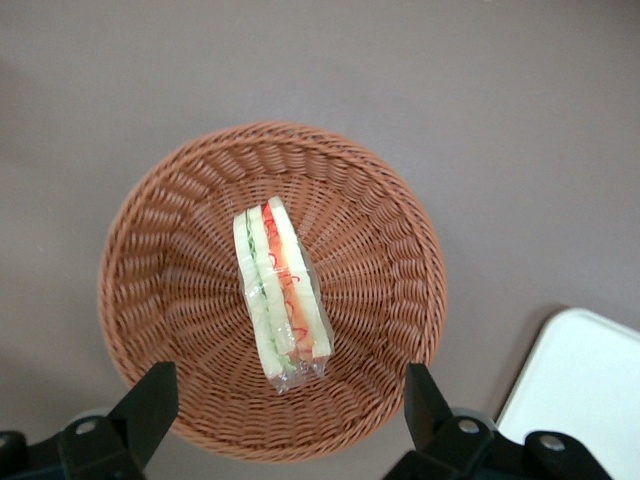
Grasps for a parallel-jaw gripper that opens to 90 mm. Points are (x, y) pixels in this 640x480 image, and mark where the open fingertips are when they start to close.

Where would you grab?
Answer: [[227, 306], [329, 270]]

